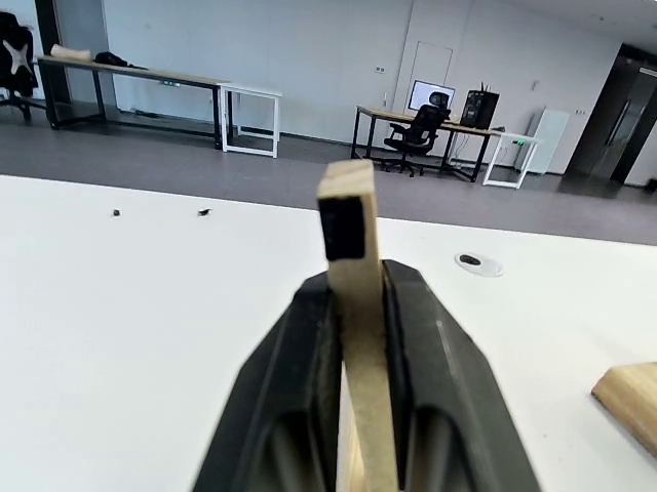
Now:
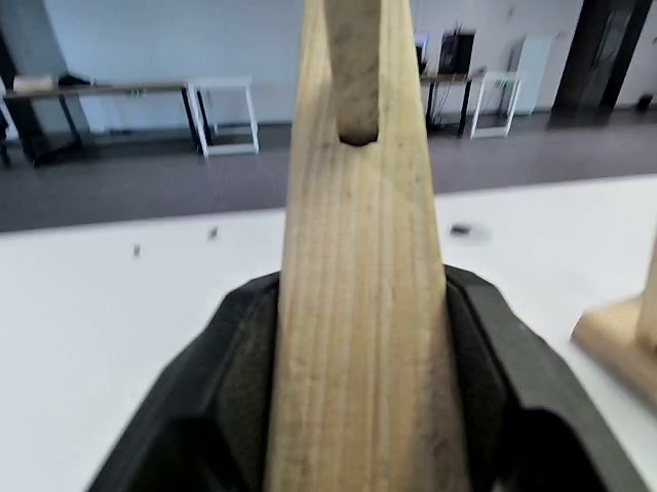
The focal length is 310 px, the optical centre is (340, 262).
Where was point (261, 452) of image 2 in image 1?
on the gripper
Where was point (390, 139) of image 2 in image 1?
moved
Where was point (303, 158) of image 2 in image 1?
moved
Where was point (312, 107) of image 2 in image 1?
moved
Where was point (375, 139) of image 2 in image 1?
moved
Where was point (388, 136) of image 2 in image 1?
moved
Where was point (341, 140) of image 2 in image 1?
moved
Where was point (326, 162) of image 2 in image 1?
moved
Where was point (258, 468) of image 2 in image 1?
on the gripper
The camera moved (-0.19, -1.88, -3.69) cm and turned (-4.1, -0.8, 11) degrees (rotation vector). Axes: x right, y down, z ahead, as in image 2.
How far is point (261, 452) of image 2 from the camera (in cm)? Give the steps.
Match in image 1: it moves with the camera, so can't triangulate
Depth ≈ 6.5 cm
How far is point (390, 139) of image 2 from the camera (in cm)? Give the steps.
Match in image 1: it moved, so can't triangulate
Depth ≈ 8.8 cm
